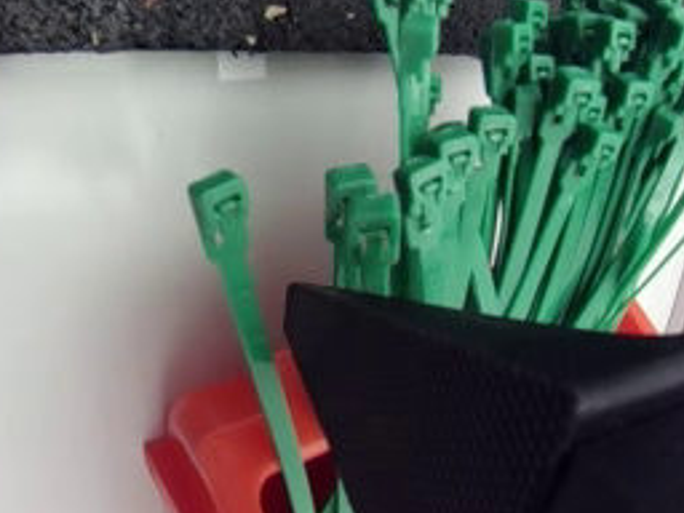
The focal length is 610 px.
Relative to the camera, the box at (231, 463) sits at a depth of 120 mm.
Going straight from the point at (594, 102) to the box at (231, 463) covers 99 mm.
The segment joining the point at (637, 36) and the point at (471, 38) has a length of 88 mm.
